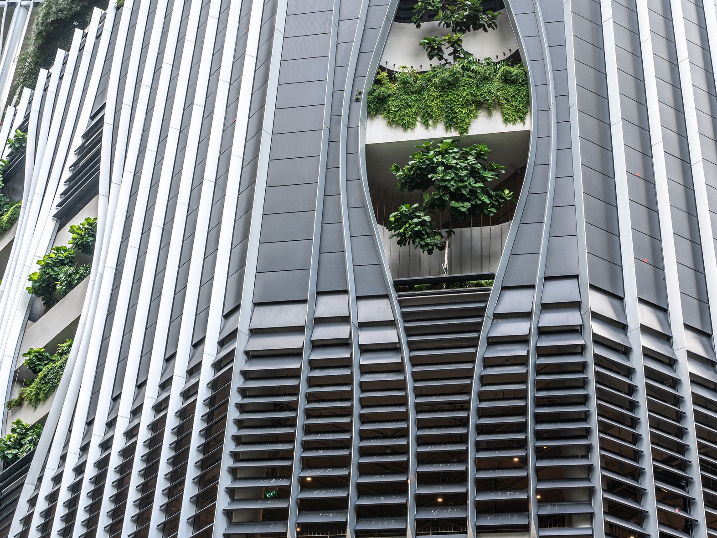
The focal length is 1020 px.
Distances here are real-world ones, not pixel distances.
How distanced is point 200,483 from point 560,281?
8.93m

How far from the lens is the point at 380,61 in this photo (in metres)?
27.6

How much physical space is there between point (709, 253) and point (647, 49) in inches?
241

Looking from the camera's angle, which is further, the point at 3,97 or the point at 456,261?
the point at 3,97

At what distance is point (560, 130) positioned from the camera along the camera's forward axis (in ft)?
79.9

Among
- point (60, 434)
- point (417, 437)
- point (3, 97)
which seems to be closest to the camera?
point (417, 437)

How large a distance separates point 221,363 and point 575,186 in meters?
8.99

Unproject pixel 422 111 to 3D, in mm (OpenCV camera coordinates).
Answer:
(1621, -4015, 26058)

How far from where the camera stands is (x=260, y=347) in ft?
75.0

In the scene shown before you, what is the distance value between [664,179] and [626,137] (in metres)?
1.40

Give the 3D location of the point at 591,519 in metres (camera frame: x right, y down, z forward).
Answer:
(4.49, 4.83, 19.79)

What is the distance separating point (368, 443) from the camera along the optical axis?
2124 cm

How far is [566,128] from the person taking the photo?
24.3 meters

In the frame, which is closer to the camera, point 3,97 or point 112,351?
point 112,351

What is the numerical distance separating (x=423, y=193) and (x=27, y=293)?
1352cm

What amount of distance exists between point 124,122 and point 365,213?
35.6ft

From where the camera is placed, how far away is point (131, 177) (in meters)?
29.2

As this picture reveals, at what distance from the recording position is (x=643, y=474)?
20.2 meters

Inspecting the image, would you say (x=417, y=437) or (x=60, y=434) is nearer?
(x=417, y=437)

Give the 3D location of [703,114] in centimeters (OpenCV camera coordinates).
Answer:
(868, -389, 2598)

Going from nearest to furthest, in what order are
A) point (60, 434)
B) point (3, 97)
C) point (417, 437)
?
point (417, 437) < point (60, 434) < point (3, 97)

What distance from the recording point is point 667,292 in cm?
2267

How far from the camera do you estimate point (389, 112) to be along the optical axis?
1018 inches
